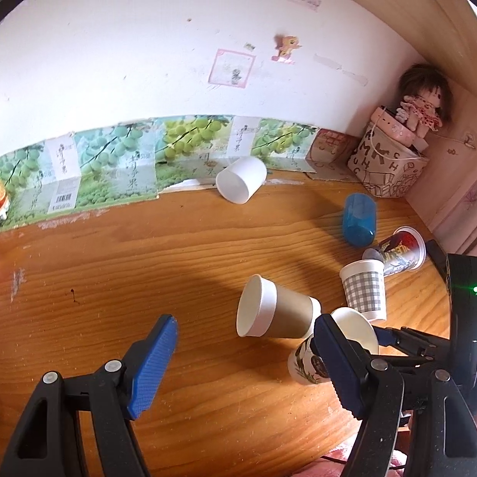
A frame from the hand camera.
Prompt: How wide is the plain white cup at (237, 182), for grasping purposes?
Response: 61mm

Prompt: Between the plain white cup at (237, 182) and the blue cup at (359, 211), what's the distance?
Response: 227mm

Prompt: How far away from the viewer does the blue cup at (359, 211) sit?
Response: 394mm

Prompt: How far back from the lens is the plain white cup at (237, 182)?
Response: 367mm

